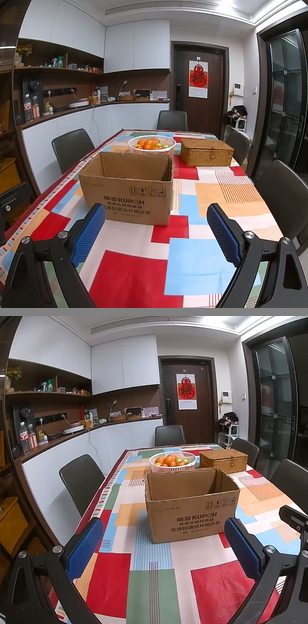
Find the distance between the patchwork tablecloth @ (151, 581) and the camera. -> 0.9 feet
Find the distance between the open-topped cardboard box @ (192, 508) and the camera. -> 1.0 feet
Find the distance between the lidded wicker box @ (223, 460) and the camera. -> 2.2 feet
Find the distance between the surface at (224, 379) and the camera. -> 6.5 feet
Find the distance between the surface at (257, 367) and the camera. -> 4.1 feet
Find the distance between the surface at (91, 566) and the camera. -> 1.0 feet
